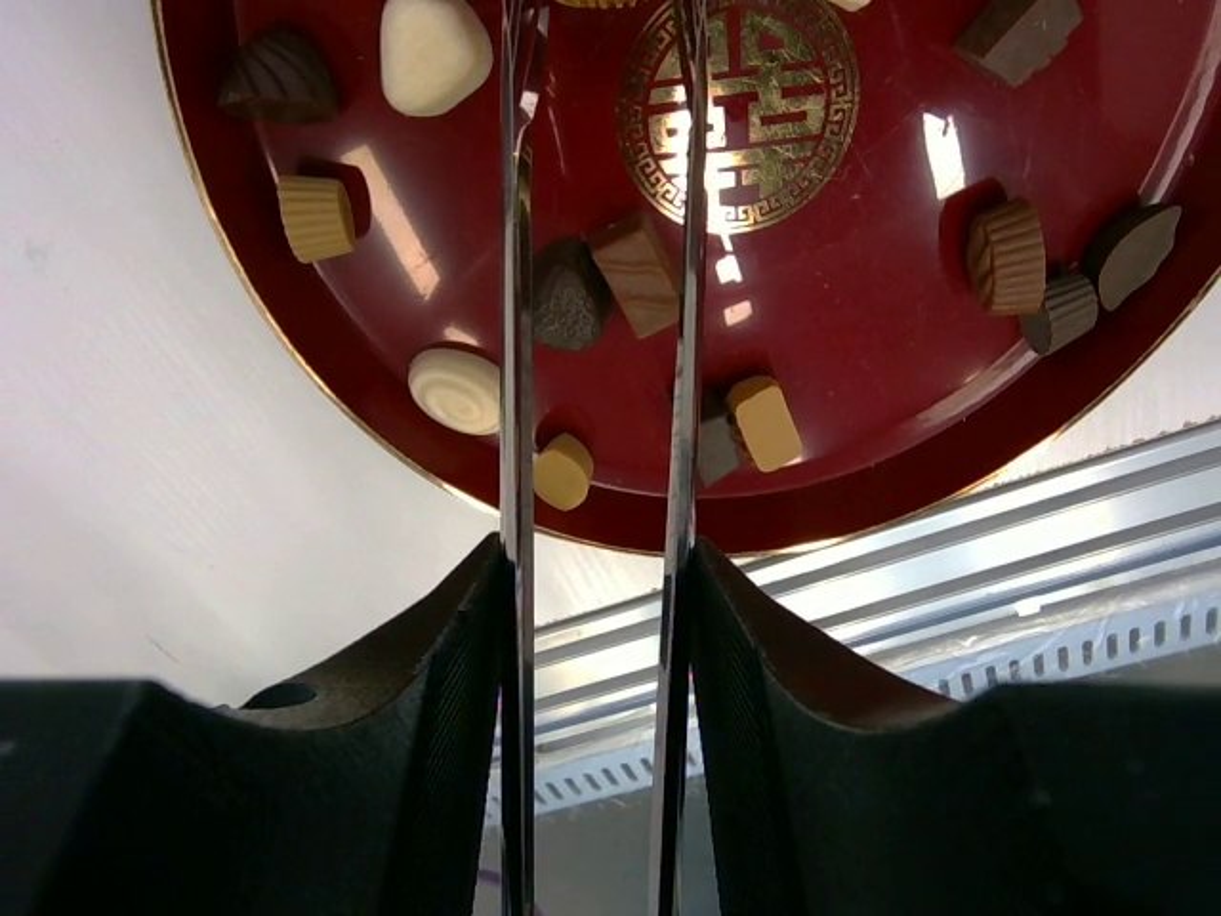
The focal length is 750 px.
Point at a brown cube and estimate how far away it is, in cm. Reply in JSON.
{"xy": [630, 252], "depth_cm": 22.3}
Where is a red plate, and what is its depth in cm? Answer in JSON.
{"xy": [918, 392], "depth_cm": 26.6}
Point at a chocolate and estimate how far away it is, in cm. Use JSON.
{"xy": [277, 81], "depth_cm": 18.8}
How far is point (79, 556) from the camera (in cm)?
31.2
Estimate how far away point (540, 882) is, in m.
0.459
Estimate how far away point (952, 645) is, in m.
0.347
